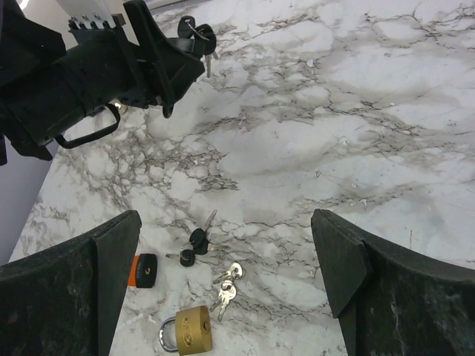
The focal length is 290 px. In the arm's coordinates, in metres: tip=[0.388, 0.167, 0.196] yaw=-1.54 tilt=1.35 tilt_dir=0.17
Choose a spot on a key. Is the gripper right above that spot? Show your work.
Key: pixel (234, 274)
Where the gripper would land: (327, 260)
Error right in the image ≈ -0.109 m
Error up in the image ≈ -0.005 m
Image right, in the arm's axes = (cos(yaw), sin(yaw)) = (cos(-1.54), sin(-1.54)) = (0.031, -1.000)
Image up, in the arm's axes = (-sin(yaw), cos(yaw)) = (1.000, 0.031)
Move = error right × image right + error up × image up = -0.109 × (0.031, -1.000) + (-0.005) × (1.000, 0.031) = (-0.008, 0.109) m
New position = tip + move = (0.388, 0.167) + (-0.008, 0.109) = (0.380, 0.276) m
Length of the move = √((-0.008)² + 0.109²) = 0.109 m
Lined up (within 0.02 m)? 0.109 ≥ 0.02, so no
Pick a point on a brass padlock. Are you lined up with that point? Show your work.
Brass padlock: pixel (191, 322)
Where the gripper would land: (327, 260)
Error right in the image ≈ -0.159 m
Error up in the image ≈ -0.055 m
Image right, in the arm's axes = (cos(yaw), sin(yaw)) = (cos(-1.54), sin(-1.54)) = (0.031, -1.000)
Image up, in the arm's axes = (-sin(yaw), cos(yaw)) = (1.000, 0.031)
Move = error right × image right + error up × image up = -0.159 × (0.031, -1.000) + (-0.055) × (1.000, 0.031) = (-0.060, 0.157) m
New position = tip + move = (0.388, 0.167) + (-0.060, 0.157) = (0.328, 0.324) m
Length of the move = √((-0.060)² + 0.157²) = 0.168 m
Lined up (within 0.02 m)? 0.168 ≥ 0.02, so no
